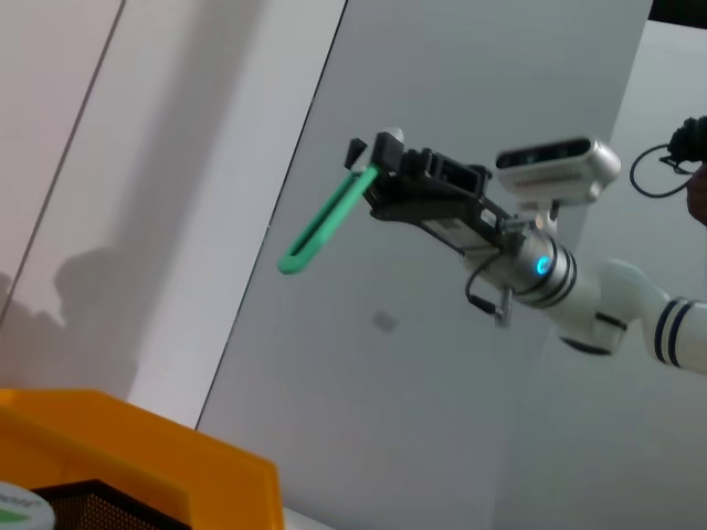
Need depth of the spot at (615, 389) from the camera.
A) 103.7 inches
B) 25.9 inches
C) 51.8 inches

A

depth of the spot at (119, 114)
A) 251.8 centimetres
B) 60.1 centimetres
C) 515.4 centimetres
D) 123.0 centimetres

B

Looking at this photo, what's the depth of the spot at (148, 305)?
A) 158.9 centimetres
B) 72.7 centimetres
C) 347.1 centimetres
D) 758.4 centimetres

B

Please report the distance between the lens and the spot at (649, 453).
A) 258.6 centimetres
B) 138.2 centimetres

A

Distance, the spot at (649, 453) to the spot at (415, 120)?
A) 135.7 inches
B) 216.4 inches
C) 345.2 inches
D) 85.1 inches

D

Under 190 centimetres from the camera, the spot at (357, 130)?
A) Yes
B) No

A

